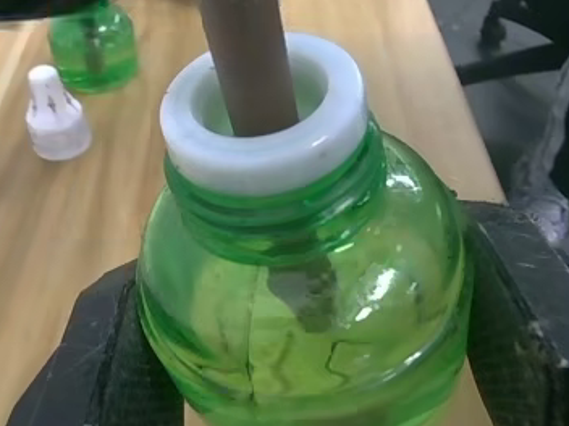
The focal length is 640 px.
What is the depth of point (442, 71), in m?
0.356
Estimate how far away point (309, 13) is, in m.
0.394
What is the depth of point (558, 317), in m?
0.065
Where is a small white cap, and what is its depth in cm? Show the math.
Position in the image: (55, 116)
Edge pixels: (37, 67), (68, 159)
Size in the image = √((68 − 37)² + (159 − 67)²) = 97 px
Physical size ≈ 4.7 cm
Depth = focal length × physical size / size in the image = 640 × 4.7 / 97 = 31.0 cm
